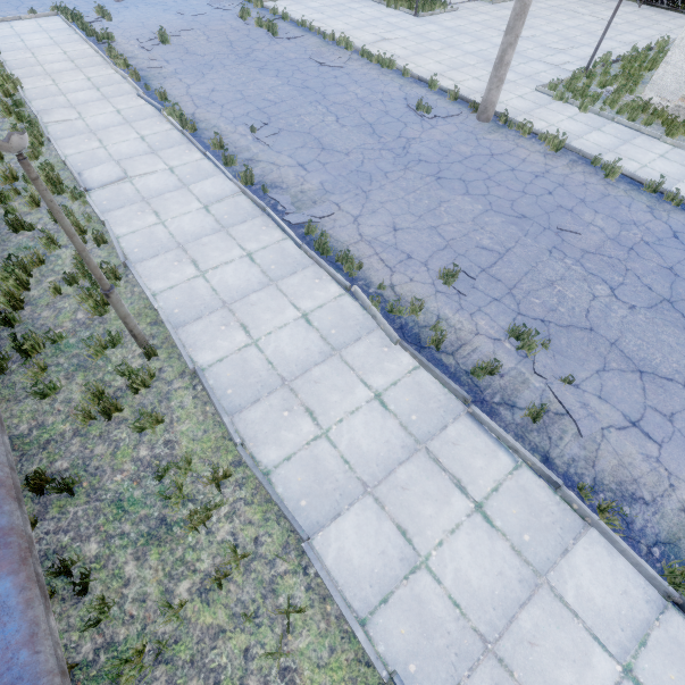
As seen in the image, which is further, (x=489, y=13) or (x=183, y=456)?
(x=489, y=13)

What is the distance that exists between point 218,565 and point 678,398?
7252 mm

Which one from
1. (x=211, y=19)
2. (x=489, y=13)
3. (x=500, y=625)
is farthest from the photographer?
(x=489, y=13)

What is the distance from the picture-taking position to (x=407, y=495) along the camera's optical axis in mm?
4813

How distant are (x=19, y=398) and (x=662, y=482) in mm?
9270

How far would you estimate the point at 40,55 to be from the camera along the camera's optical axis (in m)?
13.2

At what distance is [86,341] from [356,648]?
5843 millimetres

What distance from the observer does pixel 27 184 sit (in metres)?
8.35

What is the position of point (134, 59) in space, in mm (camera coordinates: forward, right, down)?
(13395, -7789, -10576)

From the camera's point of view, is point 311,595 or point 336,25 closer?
point 311,595

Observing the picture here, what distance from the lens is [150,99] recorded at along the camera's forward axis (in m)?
11.1

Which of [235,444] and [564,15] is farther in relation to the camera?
[564,15]

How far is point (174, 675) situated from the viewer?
3653 mm

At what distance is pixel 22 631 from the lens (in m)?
2.86

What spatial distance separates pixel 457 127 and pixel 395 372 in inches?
368

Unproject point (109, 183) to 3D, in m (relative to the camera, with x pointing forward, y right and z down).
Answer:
(8.56, -5.58, -3.80)

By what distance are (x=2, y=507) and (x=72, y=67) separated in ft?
52.4

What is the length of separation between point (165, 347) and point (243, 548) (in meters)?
3.38

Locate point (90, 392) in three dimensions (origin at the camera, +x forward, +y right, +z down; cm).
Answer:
(515, -362, 72)

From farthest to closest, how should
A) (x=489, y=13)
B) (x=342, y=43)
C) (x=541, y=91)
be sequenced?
1. (x=489, y=13)
2. (x=342, y=43)
3. (x=541, y=91)

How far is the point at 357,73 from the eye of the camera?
1364cm

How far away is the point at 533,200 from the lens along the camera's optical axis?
29.9 feet

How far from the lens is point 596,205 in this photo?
9.15 meters
